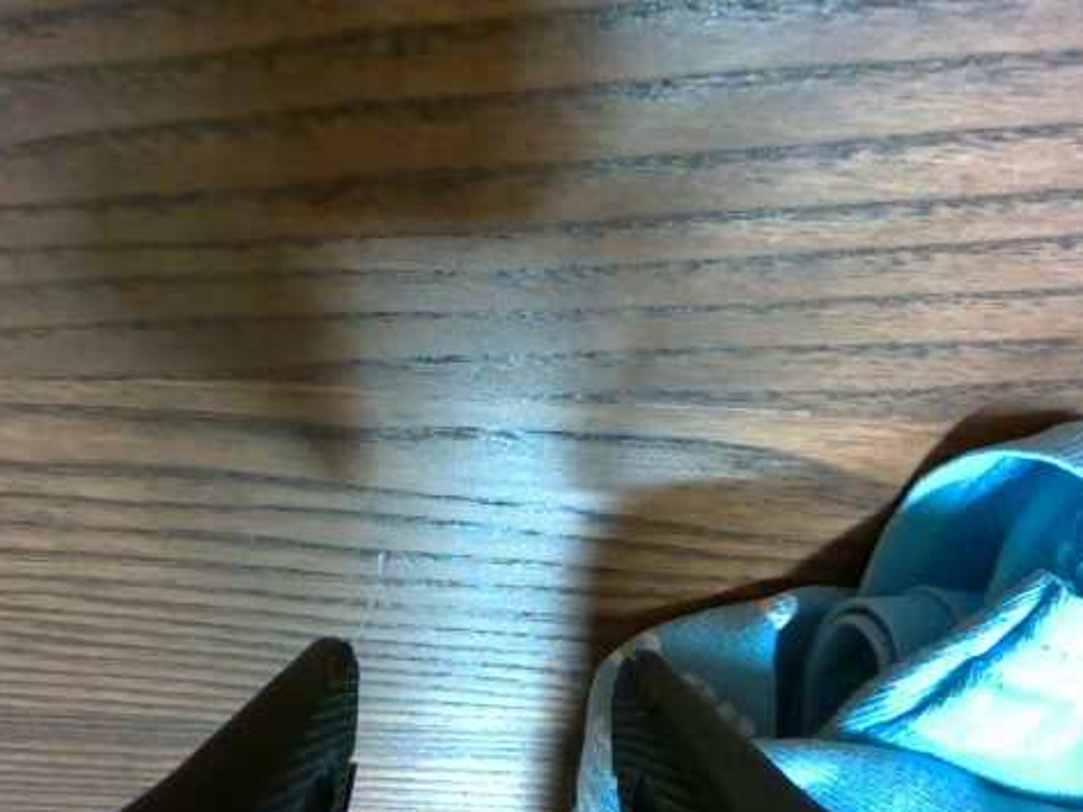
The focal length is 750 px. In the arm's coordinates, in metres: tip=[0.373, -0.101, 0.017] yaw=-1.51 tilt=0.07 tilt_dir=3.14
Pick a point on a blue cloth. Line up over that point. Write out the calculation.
Blue cloth: pixel (996, 696)
Going straight down, the gripper lands at: (486, 549)
Error right in the picture ≈ 0.071 m
Error up in the picture ≈ -0.006 m
Picture right, in the arm's axes = (cos(yaw), sin(yaw)) = (cos(-1.51), sin(-1.51)) = (0.061, -0.998)
Picture up, in the arm's axes = (-sin(yaw), cos(yaw)) = (0.998, 0.061)
Move = error right × picture right + error up × picture up = 0.071 × (0.061, -0.998) + (-0.006) × (0.998, 0.061) = (-0.002, -0.071) m
New position = tip + move = (0.373, -0.101) + (-0.002, -0.071) = (0.371, -0.172) m
Length of the move = √((-0.002)² + (-0.071)²) = 0.071 m
Already lined up (within 0.02 m)? 0.071 ≥ 0.02, so no
